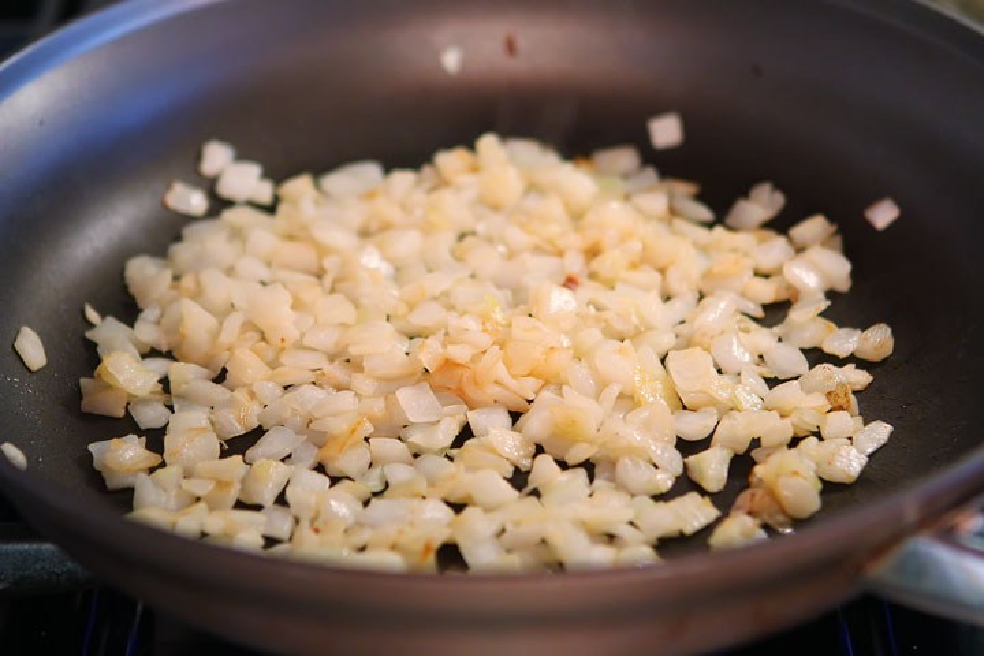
Tell me how long the pile of diced onion at column 480, row 364 is, end to end. I need it in inches.
=> 7.3 inches, roughly.
Camera-to-pile of diced onion at column 480, row 364 range, in inches?
=> The camera is 13.2 inches from the pile of diced onion at column 480, row 364.
